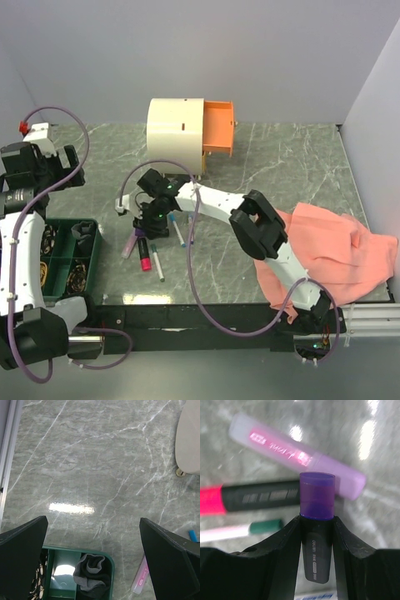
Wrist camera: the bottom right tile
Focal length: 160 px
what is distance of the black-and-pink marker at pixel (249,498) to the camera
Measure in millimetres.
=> Close to 142 millimetres.
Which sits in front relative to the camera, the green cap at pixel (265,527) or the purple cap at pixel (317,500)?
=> The purple cap is closer to the camera.
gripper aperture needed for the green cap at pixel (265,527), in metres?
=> 0.011 metres wide.
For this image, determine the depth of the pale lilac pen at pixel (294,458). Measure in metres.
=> Somewhere near 0.128 metres.
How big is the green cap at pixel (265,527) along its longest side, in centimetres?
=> I'd put the green cap at pixel (265,527) at 3.3 centimetres.
